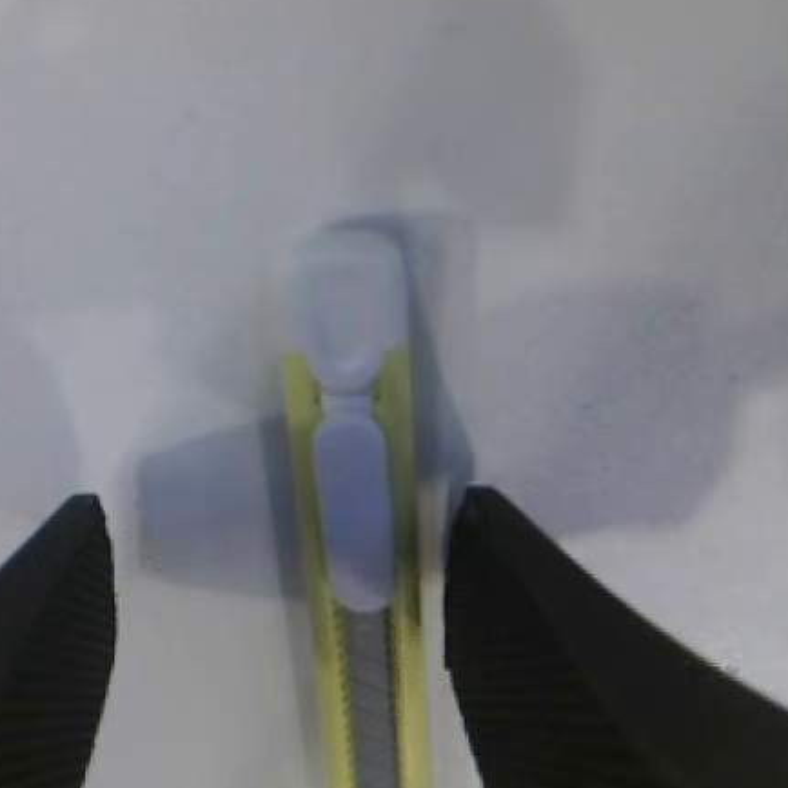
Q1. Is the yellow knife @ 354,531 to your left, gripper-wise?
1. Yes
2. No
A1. 2. No

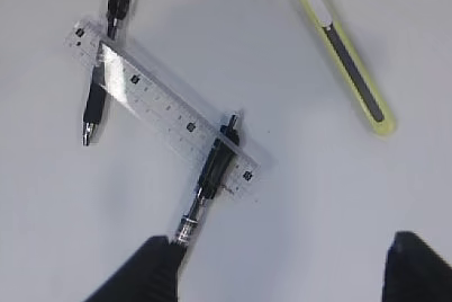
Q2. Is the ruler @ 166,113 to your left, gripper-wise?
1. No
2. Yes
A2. 2. Yes

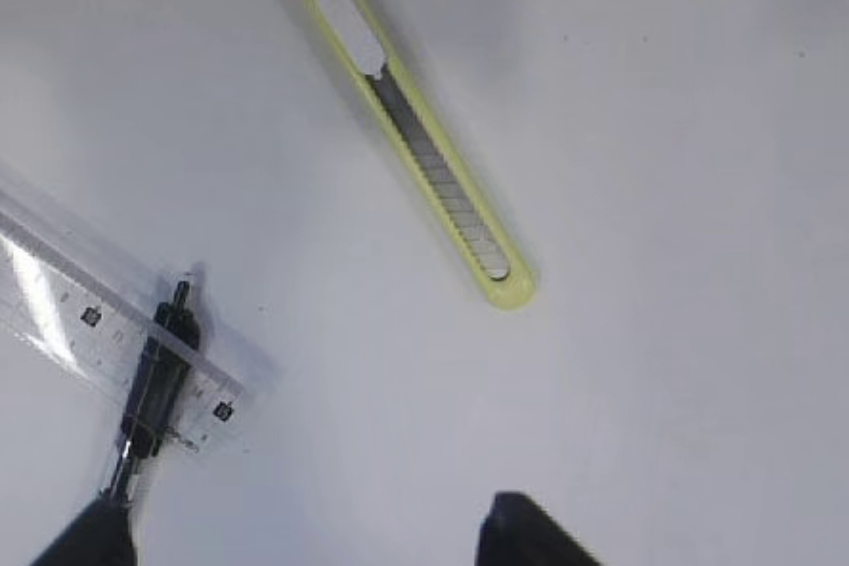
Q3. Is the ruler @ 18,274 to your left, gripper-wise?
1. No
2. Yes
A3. 2. Yes

